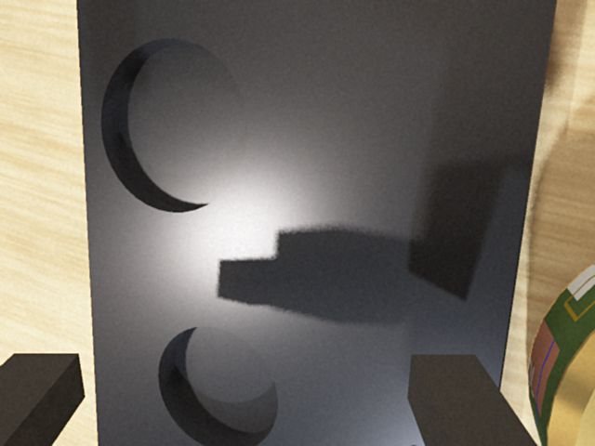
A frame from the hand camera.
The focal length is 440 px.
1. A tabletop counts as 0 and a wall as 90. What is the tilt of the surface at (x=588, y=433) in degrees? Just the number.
0
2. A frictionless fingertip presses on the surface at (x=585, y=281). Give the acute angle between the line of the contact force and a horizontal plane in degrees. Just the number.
0
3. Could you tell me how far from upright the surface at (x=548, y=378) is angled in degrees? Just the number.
0
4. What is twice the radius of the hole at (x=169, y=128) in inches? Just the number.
2
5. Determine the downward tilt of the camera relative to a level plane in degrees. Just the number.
69
